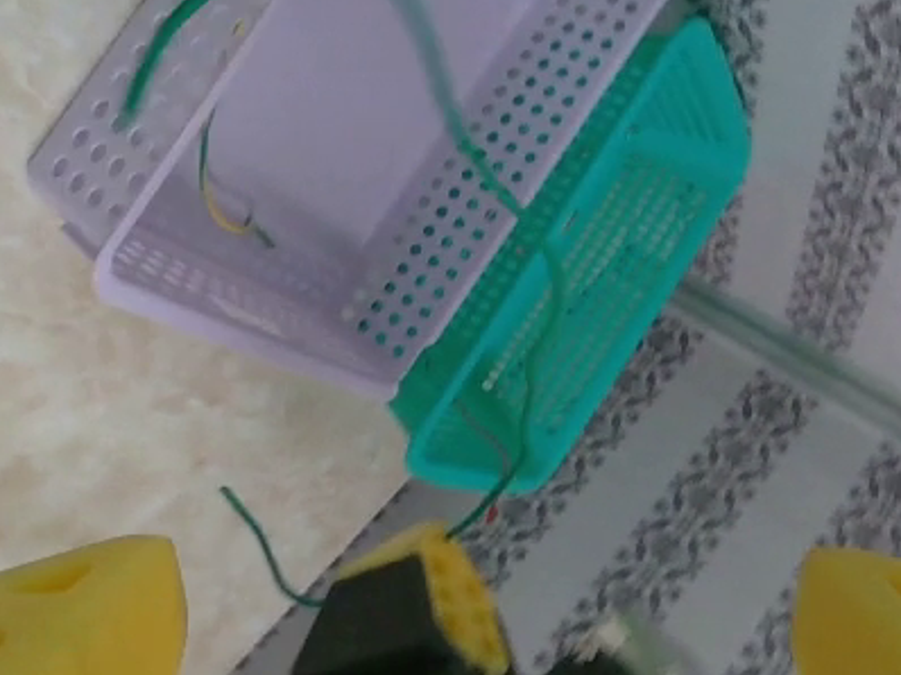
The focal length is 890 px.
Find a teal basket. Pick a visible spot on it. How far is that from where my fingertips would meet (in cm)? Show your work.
Where the fingertips would meet: at (490, 586), depth ≈ 9.4 cm
Teal basket: at (630, 202), depth ≈ 80.0 cm
Ahead = object depth - fingertip depth = 80.0 - 9.4 = 70.6 cm
Right of the fingertips ≈ 13.1 cm
Down from the fingertips ≈ -8.7 cm
Straight-line distance = sqrt(ahead^2 + right^2 + down^2) = sqrt(70.6^2 + 13.1^2 + (-8.7)^2) = 72.3 cm
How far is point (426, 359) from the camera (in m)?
0.567
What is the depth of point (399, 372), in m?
0.550
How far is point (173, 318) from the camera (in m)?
0.374
